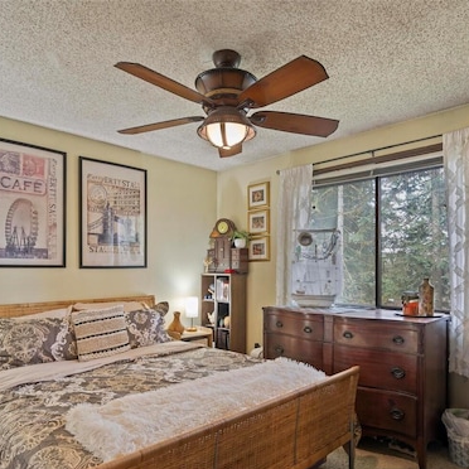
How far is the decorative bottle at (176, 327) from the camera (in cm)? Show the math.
Endpoints: (180, 312), (170, 337)
Actual size ~ 29.6 cm
Size in pixels = sqrt((180 - 170)**2 + (337 - 312)**2) = 27 px
Focal length ~ 370 px
Distance = focal length * actual size / size in pixels = 370 * 29.6 / 27 = 405.6 cm
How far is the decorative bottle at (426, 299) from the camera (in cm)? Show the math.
Endpoints: (426, 277), (426, 316)
Actual size ~ 31.0 cm
Size in pixels = 316 - 277 = 39 px
Distance = focal length * actual size / size in pixels = 370 * 31.0 / 39 = 294.1 cm
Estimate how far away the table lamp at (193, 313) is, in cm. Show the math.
Endpoints: (191, 296), (191, 330)
Actual size ~ 39.6 cm
Size in pixels = 330 - 296 = 34 px
Distance = focal length * actual size / size in pixels = 370 * 39.6 / 34 = 430.9 cm
